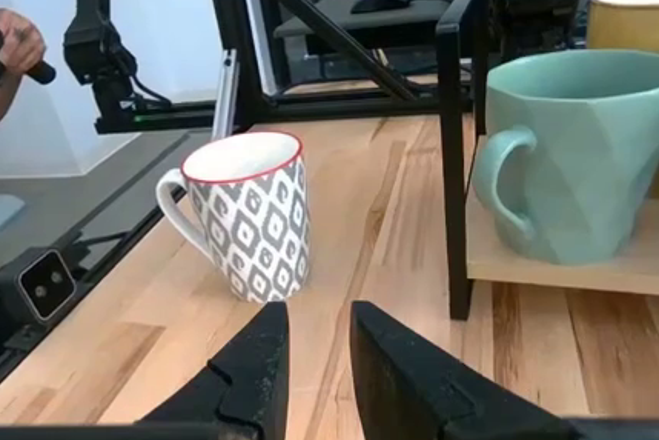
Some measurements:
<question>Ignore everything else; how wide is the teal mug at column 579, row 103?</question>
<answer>8.5cm</answer>
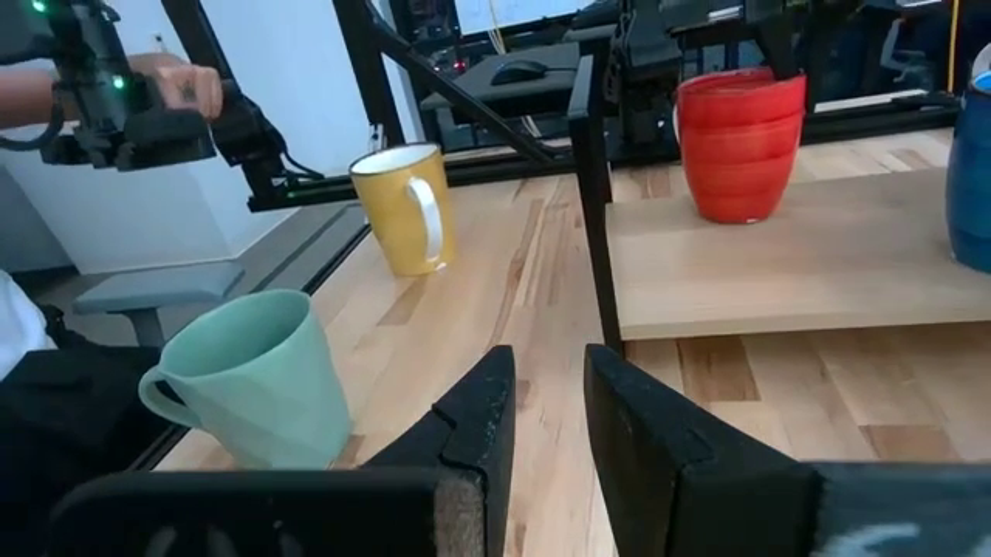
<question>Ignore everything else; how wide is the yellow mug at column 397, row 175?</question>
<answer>8.1cm</answer>
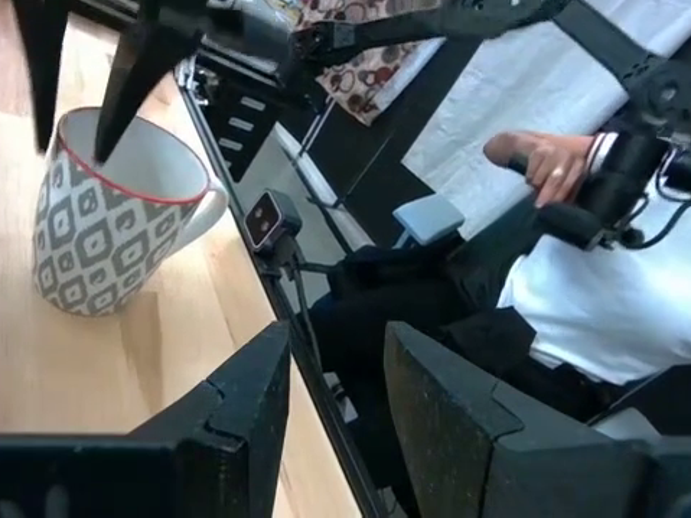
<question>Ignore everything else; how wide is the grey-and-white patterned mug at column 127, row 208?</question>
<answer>11.3cm</answer>
